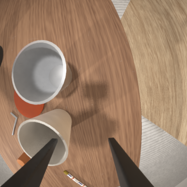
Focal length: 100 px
- proximity winner the cylinder at (23, 159) vs the pencil at (74, 178): The cylinder
- the cup at (43, 134) depth value: 0.162 m
- Distance (the pencil at (74, 178), the cylinder at (23, 159)): 0.160 m
- farthest of the hex key at (15, 123) and point (122, 2): Point (122, 2)
